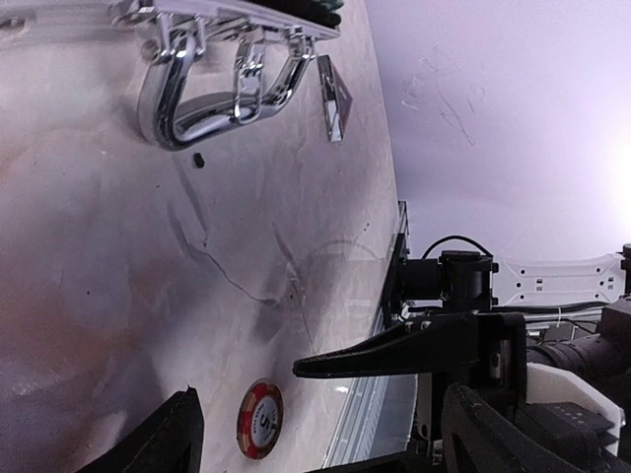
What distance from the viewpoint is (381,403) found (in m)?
0.404

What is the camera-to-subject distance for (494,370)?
0.136 m

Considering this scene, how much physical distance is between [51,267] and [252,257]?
0.317ft

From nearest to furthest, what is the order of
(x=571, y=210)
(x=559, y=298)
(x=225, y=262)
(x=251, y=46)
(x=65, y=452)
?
(x=65, y=452), (x=251, y=46), (x=225, y=262), (x=559, y=298), (x=571, y=210)

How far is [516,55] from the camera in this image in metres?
0.484

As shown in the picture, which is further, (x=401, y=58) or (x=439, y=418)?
(x=401, y=58)

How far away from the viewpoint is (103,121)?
0.269ft

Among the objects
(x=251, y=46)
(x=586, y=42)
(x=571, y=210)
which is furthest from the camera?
(x=571, y=210)

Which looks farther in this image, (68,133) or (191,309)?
(191,309)

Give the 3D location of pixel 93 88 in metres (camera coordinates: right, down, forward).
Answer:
(-0.063, -0.042, 0.077)

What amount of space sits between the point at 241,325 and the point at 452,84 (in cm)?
58.0

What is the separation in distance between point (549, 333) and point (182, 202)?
0.837 m

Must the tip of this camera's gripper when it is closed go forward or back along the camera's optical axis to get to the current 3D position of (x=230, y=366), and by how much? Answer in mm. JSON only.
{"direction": "forward", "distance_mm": 41}

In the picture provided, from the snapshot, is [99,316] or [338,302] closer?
[99,316]

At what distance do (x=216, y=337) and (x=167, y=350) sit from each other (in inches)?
1.07

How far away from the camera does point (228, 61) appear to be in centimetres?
13.8

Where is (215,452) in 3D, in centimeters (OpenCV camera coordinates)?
(-4.1, 8.7, 11.9)

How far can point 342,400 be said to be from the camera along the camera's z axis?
271 mm

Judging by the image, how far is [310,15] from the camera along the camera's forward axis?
0.478ft

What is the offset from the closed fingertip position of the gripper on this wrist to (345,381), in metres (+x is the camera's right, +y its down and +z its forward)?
(0.023, 0.073, 0.187)

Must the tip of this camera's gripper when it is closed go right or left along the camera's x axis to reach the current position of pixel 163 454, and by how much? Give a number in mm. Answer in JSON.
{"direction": "left", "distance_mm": 39}

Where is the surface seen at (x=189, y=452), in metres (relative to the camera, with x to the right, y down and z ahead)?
(-0.037, 0.063, 0.083)

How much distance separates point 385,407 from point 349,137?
35.4 cm

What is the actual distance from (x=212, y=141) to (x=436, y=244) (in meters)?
0.655

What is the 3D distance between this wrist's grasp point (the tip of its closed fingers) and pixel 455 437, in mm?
41

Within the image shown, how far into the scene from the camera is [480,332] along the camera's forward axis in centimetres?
14.4

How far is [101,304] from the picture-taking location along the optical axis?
3.19 inches
